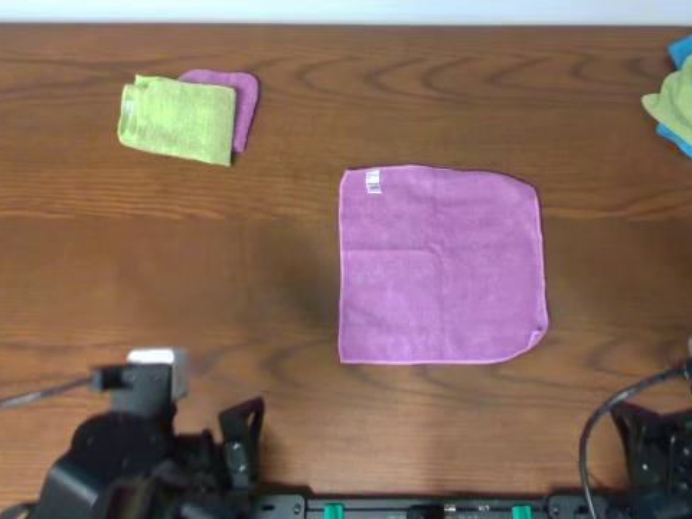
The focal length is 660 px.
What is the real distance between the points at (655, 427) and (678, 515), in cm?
21.4
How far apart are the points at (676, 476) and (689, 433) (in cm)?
3.8
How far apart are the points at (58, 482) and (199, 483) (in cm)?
15.5
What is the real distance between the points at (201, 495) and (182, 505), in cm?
16.8
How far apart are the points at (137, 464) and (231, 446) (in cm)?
13.7
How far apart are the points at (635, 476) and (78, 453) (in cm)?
41.5
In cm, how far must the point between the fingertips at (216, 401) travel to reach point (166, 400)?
4.7
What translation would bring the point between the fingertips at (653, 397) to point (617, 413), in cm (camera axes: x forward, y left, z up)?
-2.3, 4.1, -0.9
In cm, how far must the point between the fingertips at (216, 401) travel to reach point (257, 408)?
5.7
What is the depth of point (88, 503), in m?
0.384
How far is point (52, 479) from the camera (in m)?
0.388
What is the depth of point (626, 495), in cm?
70.2
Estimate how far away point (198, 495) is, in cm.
53.4
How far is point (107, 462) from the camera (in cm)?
39.6
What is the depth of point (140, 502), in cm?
42.2
